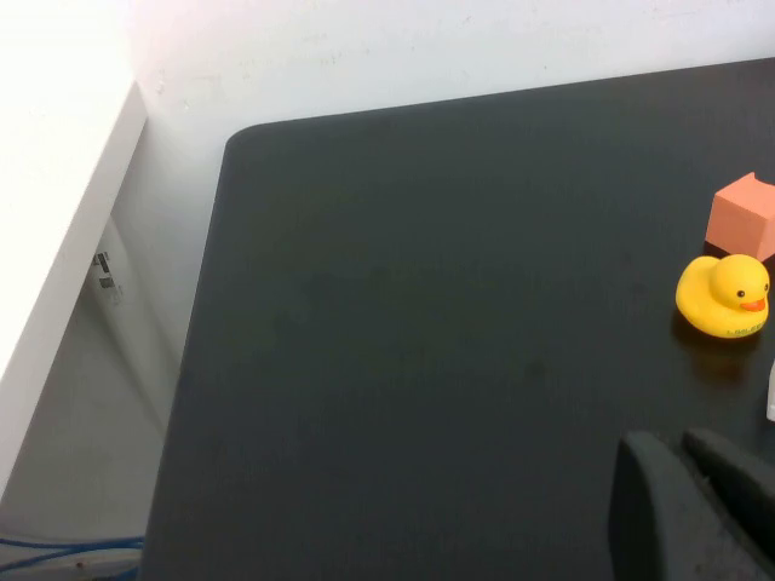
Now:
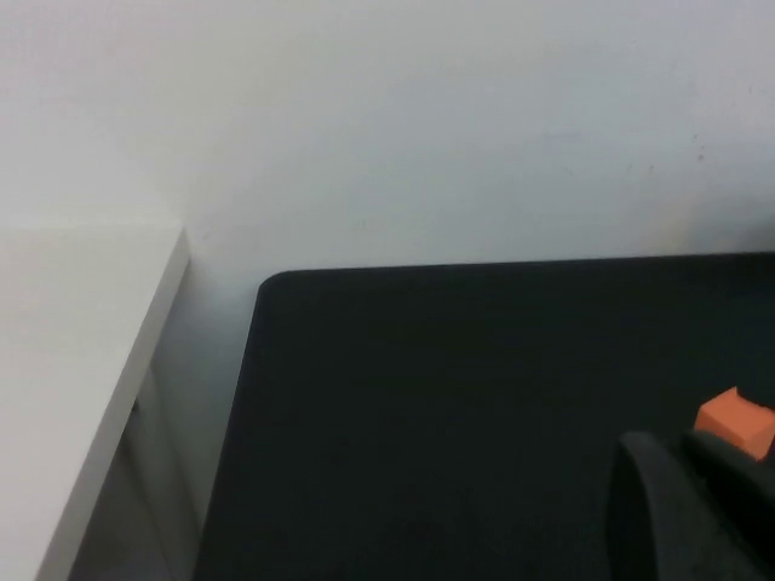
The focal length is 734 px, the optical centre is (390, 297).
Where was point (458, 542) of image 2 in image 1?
[458, 353]
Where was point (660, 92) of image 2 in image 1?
out of view
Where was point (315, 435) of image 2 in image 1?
[296, 270]
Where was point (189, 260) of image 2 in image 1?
[146, 118]
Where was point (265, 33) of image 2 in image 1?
out of view
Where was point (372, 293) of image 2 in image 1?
[349, 134]
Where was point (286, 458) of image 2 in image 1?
[266, 293]
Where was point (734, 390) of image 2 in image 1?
[751, 175]
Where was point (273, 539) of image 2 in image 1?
[257, 368]
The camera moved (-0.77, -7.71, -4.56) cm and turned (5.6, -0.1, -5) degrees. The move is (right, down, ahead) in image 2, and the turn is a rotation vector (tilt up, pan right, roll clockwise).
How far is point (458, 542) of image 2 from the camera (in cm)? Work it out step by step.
Same point in image 1: (458, 353)
Lens distortion: small
With the camera's turn undone = (458, 353) rotated by (-5.6, 0.1, 5) degrees = (452, 432)
Parallax in y = 432 - 542 = -110 px
Pixels from centre = 432 - 297 = 135 px
Depth = (focal length · move down - pixels from centre · move ahead) / parallax = (734 · (-7.71) - 135 · (-4.56)) / (-110) = (-5659.14 - (-615.6)) / (-110) = -5043.54 / (-110) = 45.9 cm
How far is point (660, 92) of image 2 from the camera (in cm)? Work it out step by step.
Same point in image 1: out of view, so can't triangulate
Depth by eye ≈ 63.6 cm
